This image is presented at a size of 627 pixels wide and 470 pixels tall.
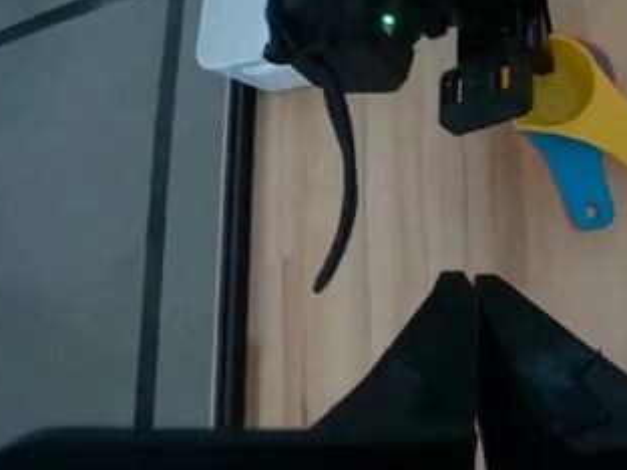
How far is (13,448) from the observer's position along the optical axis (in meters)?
0.039

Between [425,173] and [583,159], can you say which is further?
[425,173]

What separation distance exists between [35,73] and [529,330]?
9.093 ft

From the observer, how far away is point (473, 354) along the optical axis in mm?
75

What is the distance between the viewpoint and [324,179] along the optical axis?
61.1 centimetres

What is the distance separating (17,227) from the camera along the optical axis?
2445 mm

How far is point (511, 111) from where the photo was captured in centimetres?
33.6

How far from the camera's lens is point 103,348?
6.832ft

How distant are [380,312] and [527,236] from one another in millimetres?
141

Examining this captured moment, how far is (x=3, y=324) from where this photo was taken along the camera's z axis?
2386 millimetres

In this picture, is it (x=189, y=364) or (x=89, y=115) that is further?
(x=89, y=115)

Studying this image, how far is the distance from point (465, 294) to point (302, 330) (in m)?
0.508

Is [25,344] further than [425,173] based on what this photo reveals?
Yes

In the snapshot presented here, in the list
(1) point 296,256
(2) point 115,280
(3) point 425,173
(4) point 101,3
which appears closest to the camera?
(3) point 425,173

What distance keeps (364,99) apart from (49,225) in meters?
1.971

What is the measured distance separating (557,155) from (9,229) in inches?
93.65

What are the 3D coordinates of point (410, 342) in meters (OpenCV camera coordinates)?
(0.012, 0.013, 0.078)

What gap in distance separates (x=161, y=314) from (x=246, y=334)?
1389 mm

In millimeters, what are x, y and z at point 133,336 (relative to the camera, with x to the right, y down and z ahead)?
(-508, 291, 2018)

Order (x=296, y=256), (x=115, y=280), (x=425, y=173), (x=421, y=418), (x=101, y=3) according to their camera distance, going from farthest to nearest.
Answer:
(x=101, y=3) > (x=115, y=280) > (x=296, y=256) > (x=425, y=173) > (x=421, y=418)

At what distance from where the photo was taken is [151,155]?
2.123 m

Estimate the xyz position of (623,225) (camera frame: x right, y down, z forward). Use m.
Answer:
(0.227, -0.006, 0.447)

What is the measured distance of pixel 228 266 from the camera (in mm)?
641
